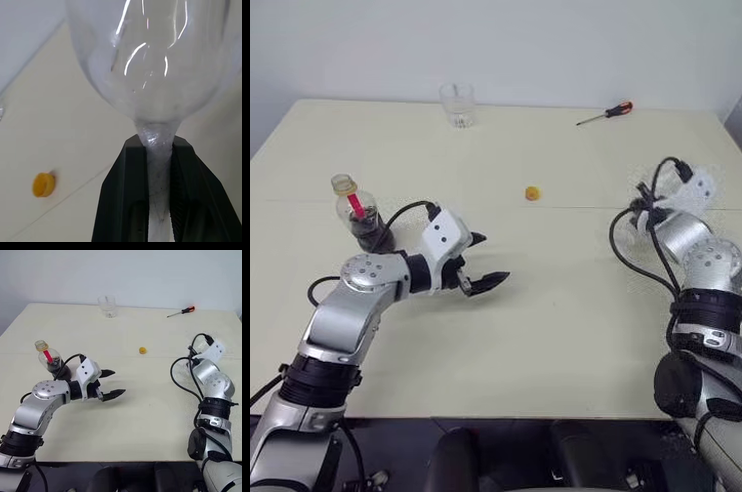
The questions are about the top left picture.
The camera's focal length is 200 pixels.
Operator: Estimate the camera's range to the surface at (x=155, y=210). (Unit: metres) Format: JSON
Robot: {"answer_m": 0.076}
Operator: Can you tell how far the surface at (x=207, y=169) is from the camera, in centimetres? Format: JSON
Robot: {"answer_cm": 6.6}
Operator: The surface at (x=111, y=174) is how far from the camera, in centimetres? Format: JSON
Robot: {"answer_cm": 6.8}
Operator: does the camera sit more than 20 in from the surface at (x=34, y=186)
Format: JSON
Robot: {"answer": false}
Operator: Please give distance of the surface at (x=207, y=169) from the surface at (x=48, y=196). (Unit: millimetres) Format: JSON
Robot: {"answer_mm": 247}
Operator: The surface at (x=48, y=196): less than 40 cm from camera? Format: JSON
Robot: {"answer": true}
